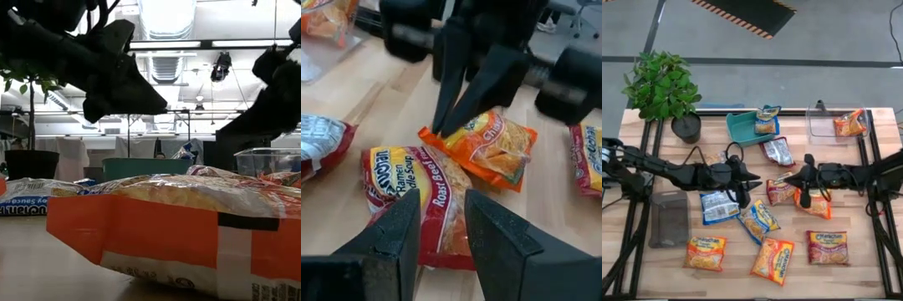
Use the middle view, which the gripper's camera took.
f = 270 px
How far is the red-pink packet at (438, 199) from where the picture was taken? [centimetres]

Seen from the camera, the red-pink packet at (438, 199) lies at a depth of 21.8 centimetres.

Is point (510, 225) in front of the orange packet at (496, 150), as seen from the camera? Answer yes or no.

Yes.

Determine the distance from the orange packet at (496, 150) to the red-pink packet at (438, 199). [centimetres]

distance from the orange packet at (496, 150) to the red-pink packet at (438, 199) is roughly 10.5 centimetres

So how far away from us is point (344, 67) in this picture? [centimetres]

From the viewpoint of this photo, point (344, 67) is 40.1 centimetres away.

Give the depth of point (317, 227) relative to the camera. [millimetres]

Relative to the camera, point (317, 227) sits at a depth of 218 millimetres.

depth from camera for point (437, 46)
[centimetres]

The depth of point (437, 46) is 21.5 centimetres.

